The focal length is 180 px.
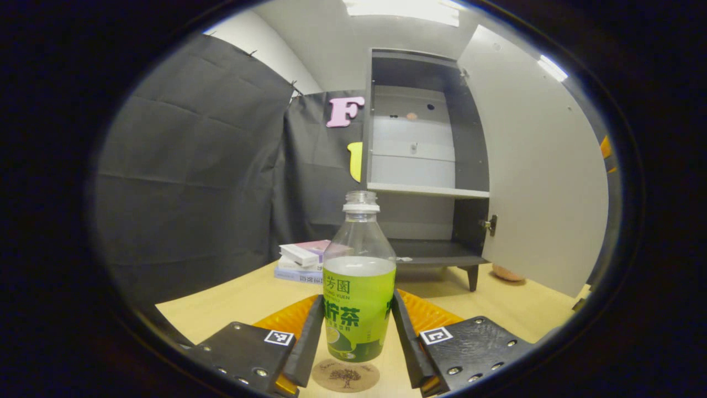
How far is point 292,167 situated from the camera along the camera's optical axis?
1.13m

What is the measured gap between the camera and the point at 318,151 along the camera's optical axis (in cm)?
114.3

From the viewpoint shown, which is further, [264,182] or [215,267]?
[264,182]

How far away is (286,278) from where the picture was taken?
0.52 metres

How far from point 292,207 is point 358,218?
1042 mm

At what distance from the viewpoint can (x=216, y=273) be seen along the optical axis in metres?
0.65

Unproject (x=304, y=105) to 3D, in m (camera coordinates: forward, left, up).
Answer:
(1.259, 0.411, 0.911)

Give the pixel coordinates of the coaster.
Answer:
[345, 376]

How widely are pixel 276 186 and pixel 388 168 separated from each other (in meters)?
0.78

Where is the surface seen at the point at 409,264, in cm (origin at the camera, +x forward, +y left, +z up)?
(40.0, -14.0, -18.2)

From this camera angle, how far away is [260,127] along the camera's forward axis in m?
0.99

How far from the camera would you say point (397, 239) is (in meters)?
0.64

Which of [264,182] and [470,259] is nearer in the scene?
[470,259]

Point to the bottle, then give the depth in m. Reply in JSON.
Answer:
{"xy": [359, 287], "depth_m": 0.103}

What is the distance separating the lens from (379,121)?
0.72 metres

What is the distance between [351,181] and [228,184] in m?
0.73

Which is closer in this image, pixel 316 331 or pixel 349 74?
pixel 316 331

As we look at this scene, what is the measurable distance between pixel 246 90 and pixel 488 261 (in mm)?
1532

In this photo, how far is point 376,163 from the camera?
2.354 ft
